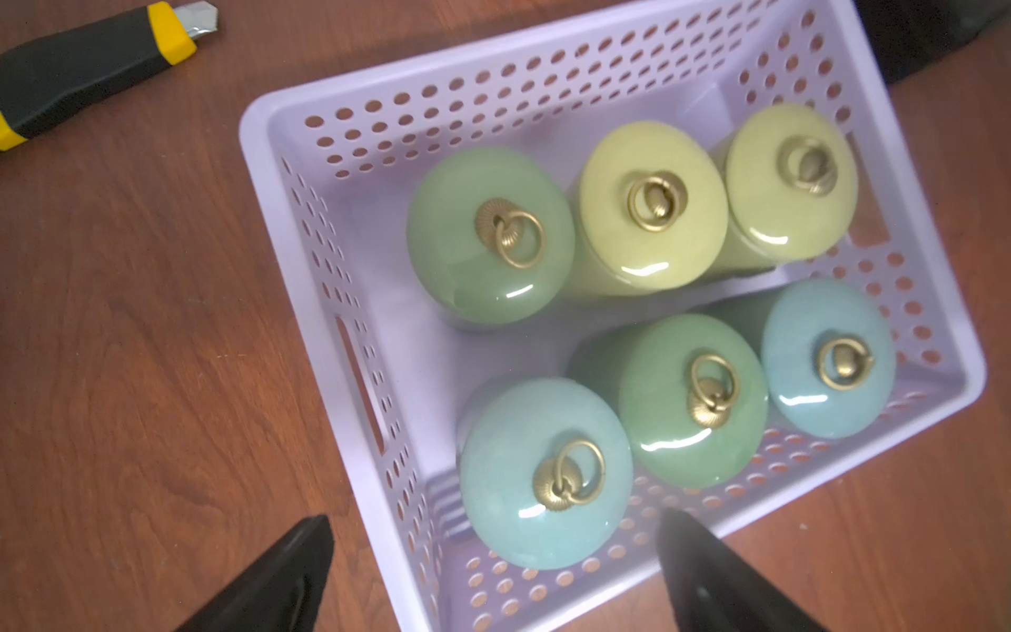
From the lens, the green canister near (675, 372) is about 6.5 inches away.
Edge to edge, the pale blue tea canister near (812, 325) spans 2.7 inches.
